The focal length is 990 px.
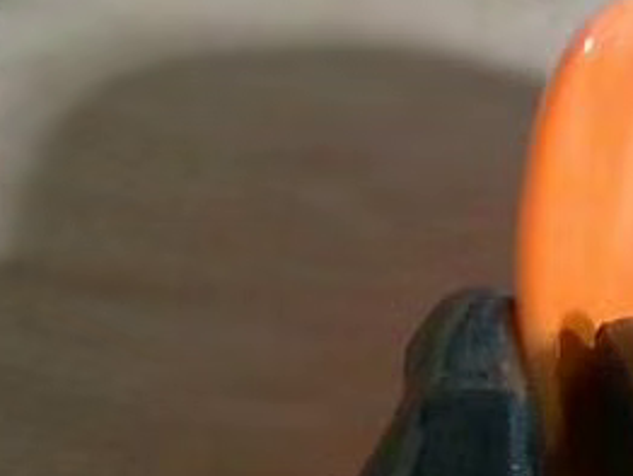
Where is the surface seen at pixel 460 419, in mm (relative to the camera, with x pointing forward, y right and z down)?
(71, 11, 13)

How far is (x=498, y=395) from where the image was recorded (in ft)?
0.240

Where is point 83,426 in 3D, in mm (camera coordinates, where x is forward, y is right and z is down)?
(153, -34, 28)

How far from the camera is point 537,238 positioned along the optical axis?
9.7cm

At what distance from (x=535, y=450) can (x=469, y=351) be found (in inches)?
0.51

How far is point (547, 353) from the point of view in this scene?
8.8 centimetres

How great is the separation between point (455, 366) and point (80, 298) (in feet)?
0.341

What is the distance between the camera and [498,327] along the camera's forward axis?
86mm

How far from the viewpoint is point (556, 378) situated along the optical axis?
8.7 centimetres

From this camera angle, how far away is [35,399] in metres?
0.153

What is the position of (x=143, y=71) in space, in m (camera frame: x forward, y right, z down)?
(0.219, -0.036, -0.035)

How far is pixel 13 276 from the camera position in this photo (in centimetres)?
16.8

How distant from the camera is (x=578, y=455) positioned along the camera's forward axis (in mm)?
82

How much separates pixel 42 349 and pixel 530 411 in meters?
0.105

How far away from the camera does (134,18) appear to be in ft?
0.757

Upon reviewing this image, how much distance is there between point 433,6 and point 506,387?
22.5 cm
